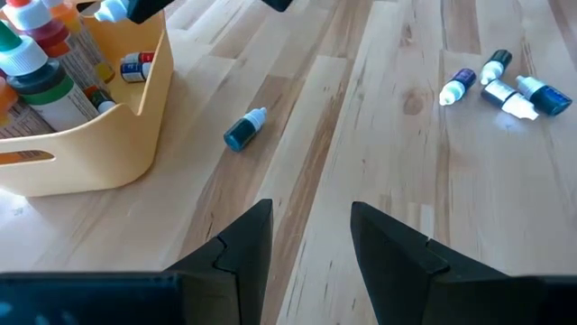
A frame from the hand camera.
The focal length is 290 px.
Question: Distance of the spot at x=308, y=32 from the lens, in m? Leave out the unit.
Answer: 0.370

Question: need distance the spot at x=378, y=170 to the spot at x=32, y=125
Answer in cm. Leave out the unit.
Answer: 27.1

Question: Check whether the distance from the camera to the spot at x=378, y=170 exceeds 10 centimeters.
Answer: Yes.

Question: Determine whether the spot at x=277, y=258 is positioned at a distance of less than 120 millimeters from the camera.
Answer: No.

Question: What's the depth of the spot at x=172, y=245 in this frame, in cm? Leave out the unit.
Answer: 21.2

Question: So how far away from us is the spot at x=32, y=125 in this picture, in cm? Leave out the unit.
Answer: 21.7

